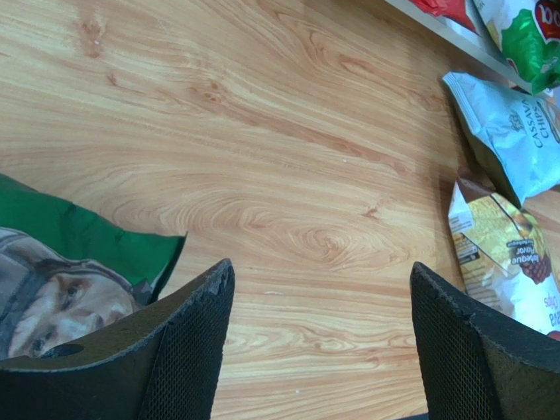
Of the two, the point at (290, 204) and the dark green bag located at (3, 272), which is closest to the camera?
I'd say the dark green bag located at (3, 272).
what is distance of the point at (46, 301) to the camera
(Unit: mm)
I'd say 207 mm.
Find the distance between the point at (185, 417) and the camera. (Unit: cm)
It's 10.1 cm away.
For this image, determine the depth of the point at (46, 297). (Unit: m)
Looks like 0.208 m.
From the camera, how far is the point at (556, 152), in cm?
About 50.3 cm from the camera.
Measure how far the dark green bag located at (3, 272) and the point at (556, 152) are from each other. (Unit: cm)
Somewhere around 56.3 cm.
